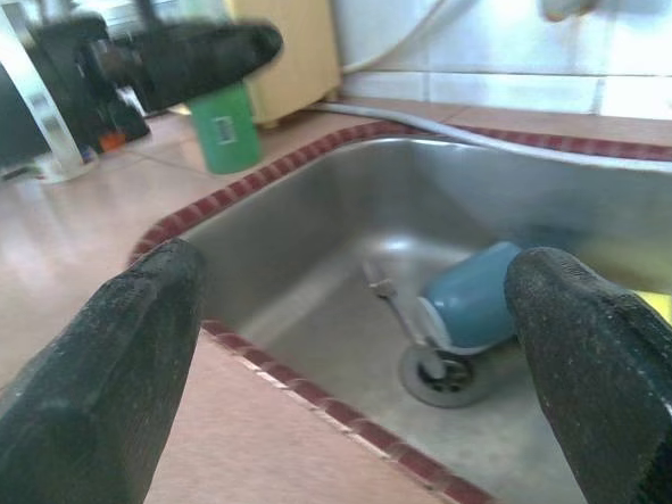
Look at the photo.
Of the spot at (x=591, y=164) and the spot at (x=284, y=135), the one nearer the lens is the spot at (x=591, y=164).
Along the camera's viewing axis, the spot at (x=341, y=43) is 58.8cm out.
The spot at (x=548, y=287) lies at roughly 8.4cm from the camera.
